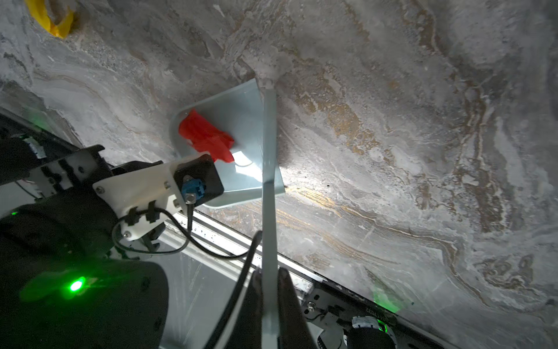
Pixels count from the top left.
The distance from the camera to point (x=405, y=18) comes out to 16.8 cm.
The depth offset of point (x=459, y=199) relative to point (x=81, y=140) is -10.9 cm.
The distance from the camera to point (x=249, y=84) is 22.0 cm.
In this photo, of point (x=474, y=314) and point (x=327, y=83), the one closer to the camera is point (x=327, y=83).
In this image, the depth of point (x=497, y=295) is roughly 22.8 cm.
